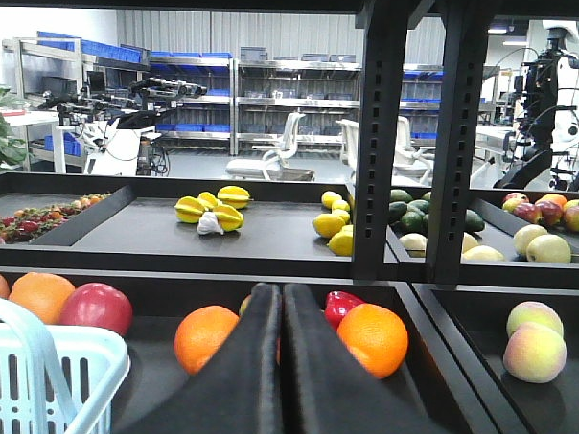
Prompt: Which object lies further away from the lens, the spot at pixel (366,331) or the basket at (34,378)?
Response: The spot at pixel (366,331).

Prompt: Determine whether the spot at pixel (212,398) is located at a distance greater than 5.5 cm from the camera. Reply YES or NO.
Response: YES.

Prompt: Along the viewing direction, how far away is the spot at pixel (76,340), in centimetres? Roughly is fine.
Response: 42 cm.

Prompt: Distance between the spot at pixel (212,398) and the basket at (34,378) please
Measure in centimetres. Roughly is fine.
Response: 27 cm.

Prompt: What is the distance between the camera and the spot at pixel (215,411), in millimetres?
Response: 67 mm.

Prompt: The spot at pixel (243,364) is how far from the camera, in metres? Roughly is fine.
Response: 0.08 m.

